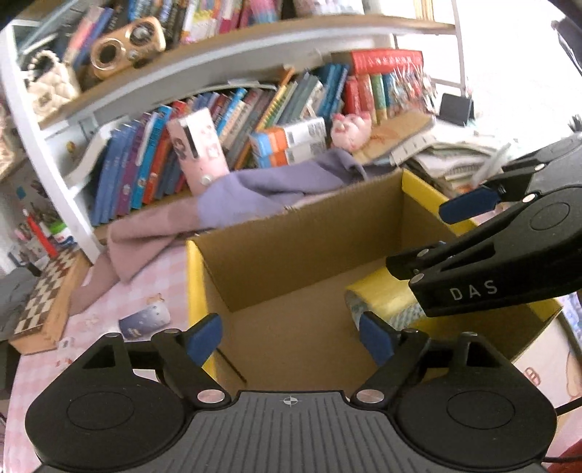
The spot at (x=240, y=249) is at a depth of 27.1 cm.
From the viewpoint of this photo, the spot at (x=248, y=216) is 46.0 cm away.
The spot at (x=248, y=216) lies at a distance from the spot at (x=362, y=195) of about 23.7 cm.
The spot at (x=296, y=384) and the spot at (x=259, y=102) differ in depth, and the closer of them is the spot at (x=296, y=384).
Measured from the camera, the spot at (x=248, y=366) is 26.9 cm away.
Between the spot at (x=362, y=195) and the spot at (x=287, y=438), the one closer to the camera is the spot at (x=287, y=438).
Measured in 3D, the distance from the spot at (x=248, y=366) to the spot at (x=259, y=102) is 48.6 cm.
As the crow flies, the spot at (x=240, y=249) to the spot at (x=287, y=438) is 23.3 cm.
